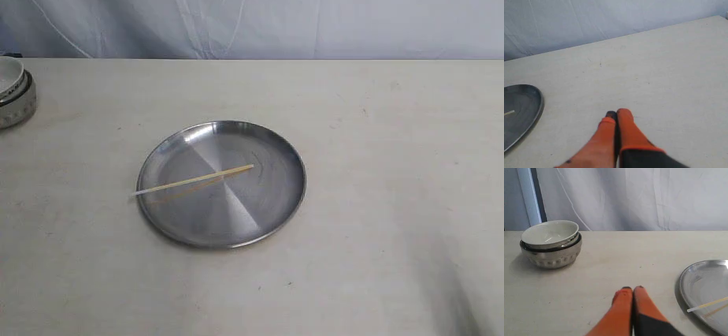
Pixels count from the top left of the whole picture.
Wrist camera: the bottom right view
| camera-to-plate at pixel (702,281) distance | 18 inches |
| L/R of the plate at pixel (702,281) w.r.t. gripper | right |
